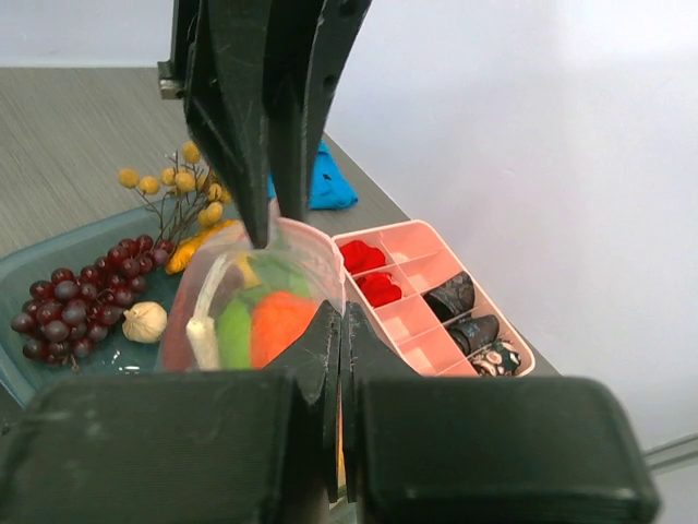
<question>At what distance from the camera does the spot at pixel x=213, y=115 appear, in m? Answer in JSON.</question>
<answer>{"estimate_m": 0.202}</answer>
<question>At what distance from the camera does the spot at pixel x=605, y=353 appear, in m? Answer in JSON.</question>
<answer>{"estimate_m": 0.730}</answer>
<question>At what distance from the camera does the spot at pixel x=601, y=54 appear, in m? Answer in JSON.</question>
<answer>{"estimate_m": 0.604}</answer>
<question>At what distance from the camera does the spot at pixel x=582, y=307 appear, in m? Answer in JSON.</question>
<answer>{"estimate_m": 0.730}</answer>
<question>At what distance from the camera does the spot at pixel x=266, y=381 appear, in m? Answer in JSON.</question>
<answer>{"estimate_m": 0.037}</answer>
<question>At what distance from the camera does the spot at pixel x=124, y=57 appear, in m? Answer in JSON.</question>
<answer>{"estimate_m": 0.835}</answer>
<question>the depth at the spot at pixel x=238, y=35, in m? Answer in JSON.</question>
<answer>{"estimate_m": 0.161}</answer>
